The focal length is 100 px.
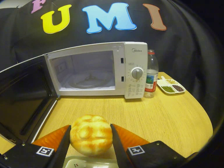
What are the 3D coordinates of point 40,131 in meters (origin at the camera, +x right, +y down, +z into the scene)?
(-0.226, 0.184, 0.209)

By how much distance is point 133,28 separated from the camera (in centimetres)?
53.4

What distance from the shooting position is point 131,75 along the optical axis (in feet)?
1.047

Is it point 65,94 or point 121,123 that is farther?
point 65,94

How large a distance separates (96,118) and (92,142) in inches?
1.86

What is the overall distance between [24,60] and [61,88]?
28.80 inches

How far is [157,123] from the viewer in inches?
10.15

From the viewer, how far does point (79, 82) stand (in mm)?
441

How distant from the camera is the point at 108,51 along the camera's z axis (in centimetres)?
29.7

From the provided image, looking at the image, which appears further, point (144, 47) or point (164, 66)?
point (164, 66)

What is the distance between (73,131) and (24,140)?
20.5cm

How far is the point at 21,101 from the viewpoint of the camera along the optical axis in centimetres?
16.9

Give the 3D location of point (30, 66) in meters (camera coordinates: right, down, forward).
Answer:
(-0.254, -0.072, 0.215)

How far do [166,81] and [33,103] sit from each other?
0.641 metres

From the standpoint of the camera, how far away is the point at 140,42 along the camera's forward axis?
27.6 centimetres

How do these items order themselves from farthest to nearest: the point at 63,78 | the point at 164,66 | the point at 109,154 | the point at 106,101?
the point at 164,66, the point at 63,78, the point at 106,101, the point at 109,154

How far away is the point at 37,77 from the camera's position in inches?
10.23
